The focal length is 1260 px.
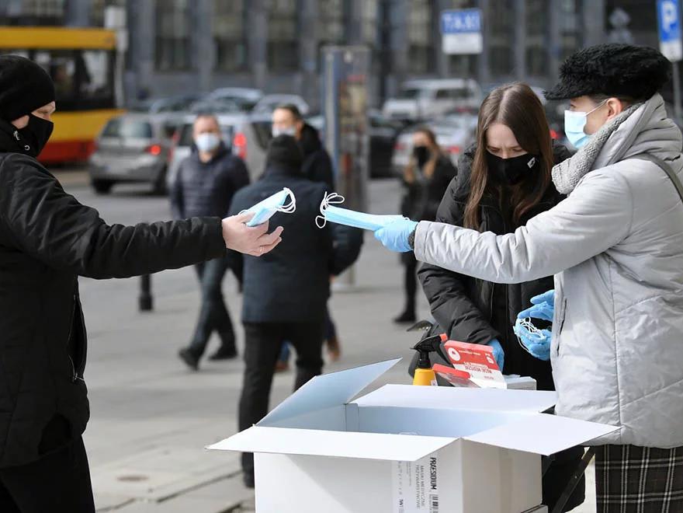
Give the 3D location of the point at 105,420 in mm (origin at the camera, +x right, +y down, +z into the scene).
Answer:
(-1440, 995, 7653)

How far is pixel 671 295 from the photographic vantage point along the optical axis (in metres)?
3.15

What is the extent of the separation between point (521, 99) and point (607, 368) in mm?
1156

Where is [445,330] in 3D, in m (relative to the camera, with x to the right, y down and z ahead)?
(0.33, 0.24, 4.02)

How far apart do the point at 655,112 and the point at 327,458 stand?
4.32ft

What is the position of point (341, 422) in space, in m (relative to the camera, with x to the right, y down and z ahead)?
(0.00, 0.42, 3.19)

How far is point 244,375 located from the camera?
632cm

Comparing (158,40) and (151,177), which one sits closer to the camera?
(151,177)

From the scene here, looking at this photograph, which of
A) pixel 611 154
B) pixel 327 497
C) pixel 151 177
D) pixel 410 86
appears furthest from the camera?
pixel 410 86

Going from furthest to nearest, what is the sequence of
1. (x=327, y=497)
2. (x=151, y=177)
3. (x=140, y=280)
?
(x=151, y=177)
(x=140, y=280)
(x=327, y=497)

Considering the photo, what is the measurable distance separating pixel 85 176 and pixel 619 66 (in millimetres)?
25583

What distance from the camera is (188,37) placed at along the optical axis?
2121 inches

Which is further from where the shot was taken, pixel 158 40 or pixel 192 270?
pixel 158 40

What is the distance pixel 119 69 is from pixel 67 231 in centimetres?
2801

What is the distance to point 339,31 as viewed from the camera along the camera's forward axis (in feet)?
197

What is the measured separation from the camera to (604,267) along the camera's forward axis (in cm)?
318

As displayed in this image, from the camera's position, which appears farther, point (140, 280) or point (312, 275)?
point (140, 280)

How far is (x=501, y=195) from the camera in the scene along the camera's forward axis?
4.04 meters

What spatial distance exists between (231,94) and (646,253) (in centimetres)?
4036

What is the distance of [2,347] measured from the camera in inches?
123

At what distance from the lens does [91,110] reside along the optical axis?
2919cm

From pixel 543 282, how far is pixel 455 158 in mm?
21531

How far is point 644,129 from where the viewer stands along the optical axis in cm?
326
